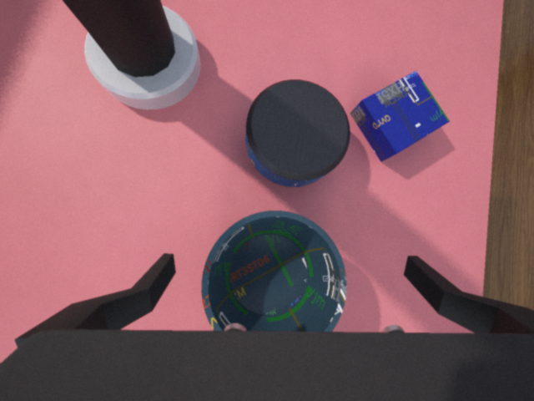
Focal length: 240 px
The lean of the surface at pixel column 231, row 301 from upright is 32 deg.
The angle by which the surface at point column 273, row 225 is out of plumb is 24 deg.
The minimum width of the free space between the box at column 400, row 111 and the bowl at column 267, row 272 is 10.0 cm.
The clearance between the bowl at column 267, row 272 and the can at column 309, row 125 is 2.8 cm.
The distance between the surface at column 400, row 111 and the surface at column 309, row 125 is 8.9 cm.
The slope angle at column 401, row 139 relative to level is 0 deg.
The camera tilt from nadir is 10 deg.
